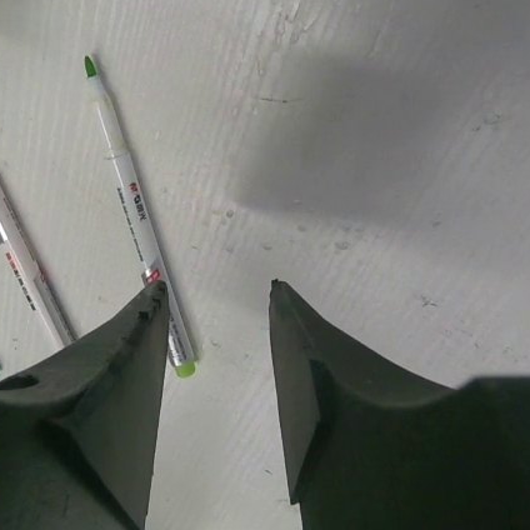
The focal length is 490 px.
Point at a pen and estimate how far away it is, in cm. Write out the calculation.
Location: (129, 189)
Edge pixels: (86, 58), (187, 375)
Apparent size = √((187 - 86)² + (375 - 58)²) = 333 px
Physical size ≈ 13.7 cm
Distance = focal length × physical size / apparent size = 490 × 13.7 / 333 = 20.2 cm
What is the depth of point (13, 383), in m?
0.073
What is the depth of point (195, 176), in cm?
18.2
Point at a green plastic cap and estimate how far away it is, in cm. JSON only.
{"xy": [185, 370], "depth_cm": 21.7}
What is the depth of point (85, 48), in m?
0.173
